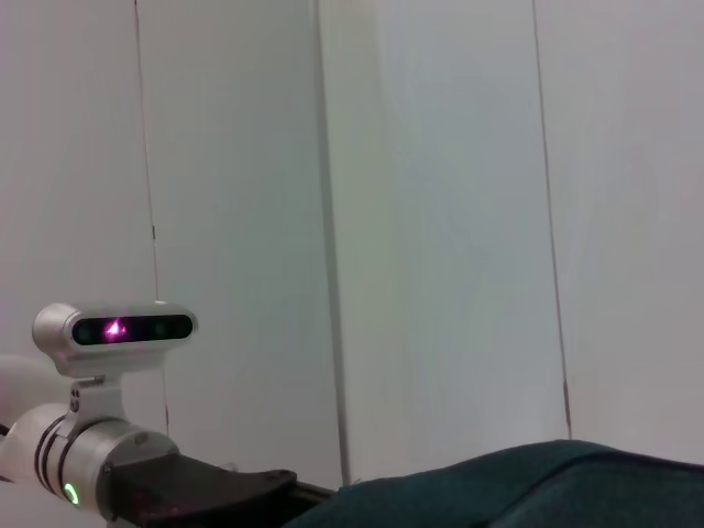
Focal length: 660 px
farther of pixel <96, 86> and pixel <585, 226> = pixel <96, 86>
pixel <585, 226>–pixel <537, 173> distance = 8 centimeters
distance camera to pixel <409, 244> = 95 centimeters
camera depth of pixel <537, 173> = 67 centimeters
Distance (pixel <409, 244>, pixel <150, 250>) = 51 centimeters
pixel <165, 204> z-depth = 119 centimeters
